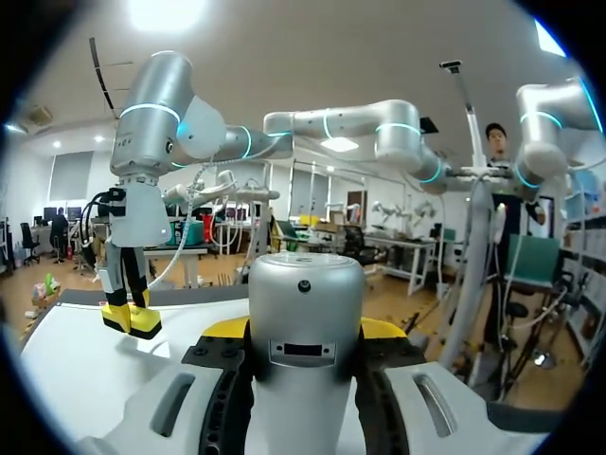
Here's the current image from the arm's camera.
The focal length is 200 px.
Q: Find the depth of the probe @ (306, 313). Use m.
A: 0.069 meters
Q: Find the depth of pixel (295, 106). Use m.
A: 2.551 meters
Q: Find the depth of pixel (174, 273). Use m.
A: 2.452 meters
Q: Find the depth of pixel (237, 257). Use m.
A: 4.278 meters
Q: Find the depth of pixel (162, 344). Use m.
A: 0.225 meters
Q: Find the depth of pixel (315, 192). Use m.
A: 5.107 meters
